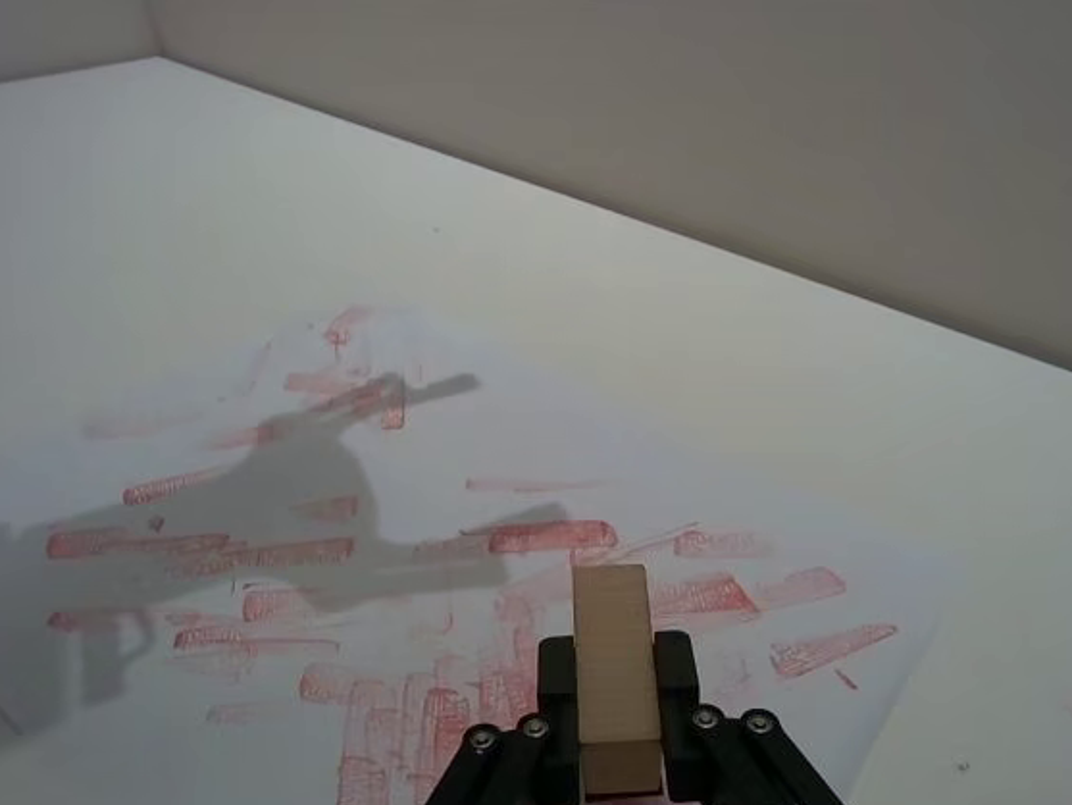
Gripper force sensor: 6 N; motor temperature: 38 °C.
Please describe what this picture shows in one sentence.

A black robotic gripper holds a light brown block above white paper covered in red marks, with a shadow cast across a white surface.

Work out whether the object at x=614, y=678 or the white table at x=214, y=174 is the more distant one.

Looking at the object at x=614, y=678 and the white table at x=214, y=174, the one further back is the white table.

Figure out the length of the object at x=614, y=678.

In the real world, the longest dimension of the object at x=614, y=678 is about 4.9 cm.

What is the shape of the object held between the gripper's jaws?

A rectangular block

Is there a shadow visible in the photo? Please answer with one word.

Yes

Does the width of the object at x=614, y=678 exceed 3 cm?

No

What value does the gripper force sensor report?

6 N

